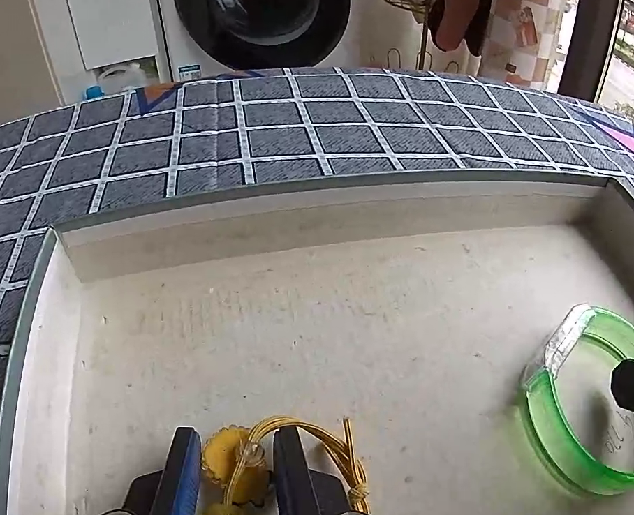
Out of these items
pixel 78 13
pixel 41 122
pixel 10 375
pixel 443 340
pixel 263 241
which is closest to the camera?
pixel 10 375

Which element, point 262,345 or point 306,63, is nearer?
point 262,345

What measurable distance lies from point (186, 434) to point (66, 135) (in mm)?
273

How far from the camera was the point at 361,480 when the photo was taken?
0.11 meters

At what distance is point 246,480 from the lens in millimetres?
104

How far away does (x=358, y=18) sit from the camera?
1180 millimetres

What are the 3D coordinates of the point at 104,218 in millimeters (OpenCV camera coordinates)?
(-83, -18, 156)

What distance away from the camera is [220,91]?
30.9 centimetres

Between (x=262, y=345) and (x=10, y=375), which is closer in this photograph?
(x=10, y=375)

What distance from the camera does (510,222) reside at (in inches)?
8.25

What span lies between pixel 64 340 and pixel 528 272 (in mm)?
205

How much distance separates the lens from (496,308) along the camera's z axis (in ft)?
0.57

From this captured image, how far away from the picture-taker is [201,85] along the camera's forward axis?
32.0 centimetres

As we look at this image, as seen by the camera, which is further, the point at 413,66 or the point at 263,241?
the point at 413,66

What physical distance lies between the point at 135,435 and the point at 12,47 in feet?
3.37

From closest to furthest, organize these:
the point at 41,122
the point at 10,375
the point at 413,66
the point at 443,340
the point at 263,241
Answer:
the point at 10,375, the point at 443,340, the point at 263,241, the point at 41,122, the point at 413,66

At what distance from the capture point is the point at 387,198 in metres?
0.18

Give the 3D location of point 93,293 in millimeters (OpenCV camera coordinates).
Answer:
(-94, 13, 165)

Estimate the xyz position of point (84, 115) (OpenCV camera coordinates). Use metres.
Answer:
(-0.176, -0.121, 0.294)

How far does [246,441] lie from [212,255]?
0.285 feet

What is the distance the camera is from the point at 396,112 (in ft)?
0.98

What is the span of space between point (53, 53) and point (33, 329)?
4.169 ft

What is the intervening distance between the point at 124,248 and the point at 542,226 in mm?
210
